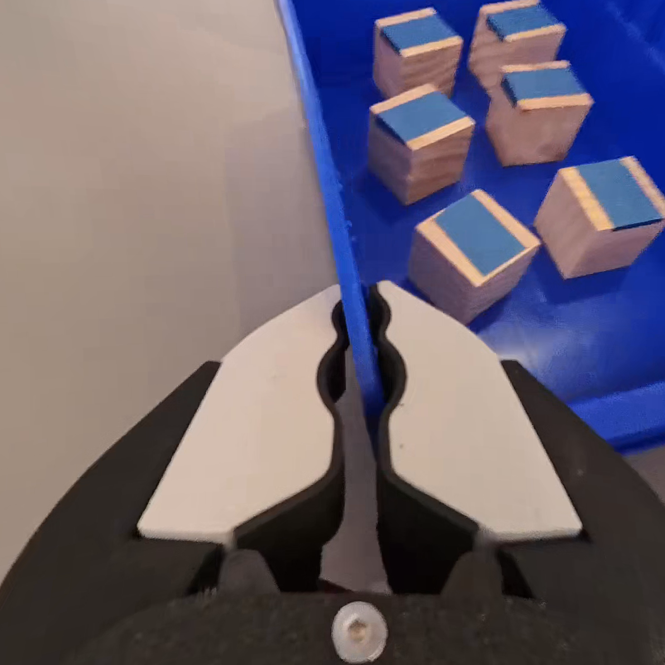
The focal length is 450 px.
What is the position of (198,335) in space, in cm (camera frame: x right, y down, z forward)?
(-6.6, 0.1, 23.5)

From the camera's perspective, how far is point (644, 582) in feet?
0.181

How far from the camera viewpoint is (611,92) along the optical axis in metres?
0.255

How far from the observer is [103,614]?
58mm

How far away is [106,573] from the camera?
0.202 feet

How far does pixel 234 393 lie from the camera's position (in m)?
0.088

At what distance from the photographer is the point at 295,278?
0.249 meters

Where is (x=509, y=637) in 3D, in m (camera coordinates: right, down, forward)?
(0.019, 0.033, 0.048)

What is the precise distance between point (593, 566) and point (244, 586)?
0.148ft

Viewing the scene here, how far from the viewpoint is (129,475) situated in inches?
2.93

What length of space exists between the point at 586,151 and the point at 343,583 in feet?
0.880

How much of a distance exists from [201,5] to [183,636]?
0.476m

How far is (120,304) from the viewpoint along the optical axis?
246 millimetres

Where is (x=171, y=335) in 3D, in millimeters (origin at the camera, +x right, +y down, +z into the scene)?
(-80, 1, 235)

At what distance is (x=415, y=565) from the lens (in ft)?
0.556
